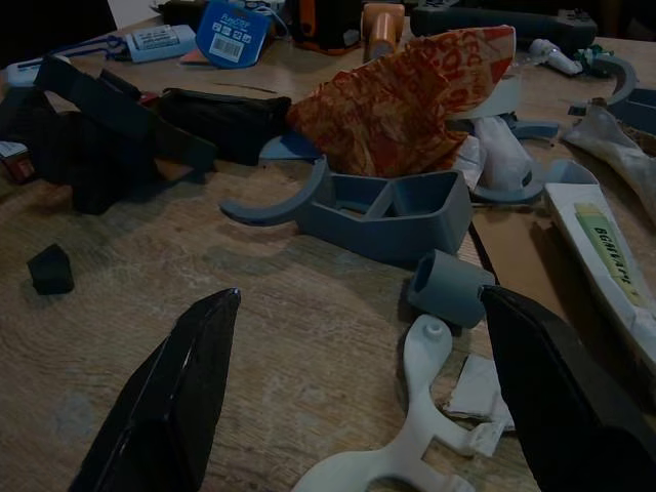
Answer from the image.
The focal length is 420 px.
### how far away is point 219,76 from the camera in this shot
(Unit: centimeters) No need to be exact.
I'd estimate 46 centimeters.

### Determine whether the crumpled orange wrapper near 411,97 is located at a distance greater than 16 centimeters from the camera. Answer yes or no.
yes

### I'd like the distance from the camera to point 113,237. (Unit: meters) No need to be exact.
Approximately 0.25 meters.

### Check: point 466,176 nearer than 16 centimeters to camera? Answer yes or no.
no

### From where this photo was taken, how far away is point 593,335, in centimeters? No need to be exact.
Estimated at 17 centimeters.

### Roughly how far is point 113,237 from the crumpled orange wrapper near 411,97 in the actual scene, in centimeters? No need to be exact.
Around 20 centimeters.

